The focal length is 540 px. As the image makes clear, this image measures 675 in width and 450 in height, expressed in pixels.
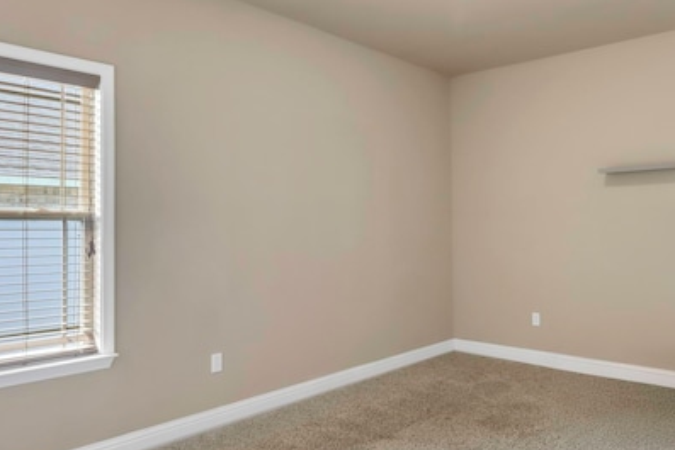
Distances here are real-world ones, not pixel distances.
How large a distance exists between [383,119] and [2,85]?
102 inches

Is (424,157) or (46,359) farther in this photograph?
(424,157)

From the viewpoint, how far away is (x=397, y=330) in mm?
4567

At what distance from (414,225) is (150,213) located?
233 centimetres

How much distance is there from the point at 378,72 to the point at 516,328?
2.52m

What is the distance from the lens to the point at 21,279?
9.19 ft

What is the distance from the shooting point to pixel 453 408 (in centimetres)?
346

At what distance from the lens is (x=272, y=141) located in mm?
3725

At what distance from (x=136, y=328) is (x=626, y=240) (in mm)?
3487

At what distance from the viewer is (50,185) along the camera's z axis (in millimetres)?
2890

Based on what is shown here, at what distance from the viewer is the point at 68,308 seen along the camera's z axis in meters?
2.92

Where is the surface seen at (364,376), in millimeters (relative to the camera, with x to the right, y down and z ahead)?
(228, 1208, 4237)

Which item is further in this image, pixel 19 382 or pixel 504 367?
pixel 504 367

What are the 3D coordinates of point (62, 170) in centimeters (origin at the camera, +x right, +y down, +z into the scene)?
(-134, -26, 292)

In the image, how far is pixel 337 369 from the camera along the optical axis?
13.4 ft

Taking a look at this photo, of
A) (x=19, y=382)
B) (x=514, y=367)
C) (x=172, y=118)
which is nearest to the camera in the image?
(x=19, y=382)

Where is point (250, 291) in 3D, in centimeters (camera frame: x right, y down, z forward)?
(-54, 44, 358)

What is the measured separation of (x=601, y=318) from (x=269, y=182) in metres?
2.80

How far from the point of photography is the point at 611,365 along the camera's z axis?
4002 millimetres

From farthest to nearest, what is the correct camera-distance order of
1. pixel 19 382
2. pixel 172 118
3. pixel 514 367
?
pixel 514 367, pixel 172 118, pixel 19 382

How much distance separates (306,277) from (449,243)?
1791 millimetres

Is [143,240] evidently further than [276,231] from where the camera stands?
No

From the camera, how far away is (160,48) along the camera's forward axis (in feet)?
10.6
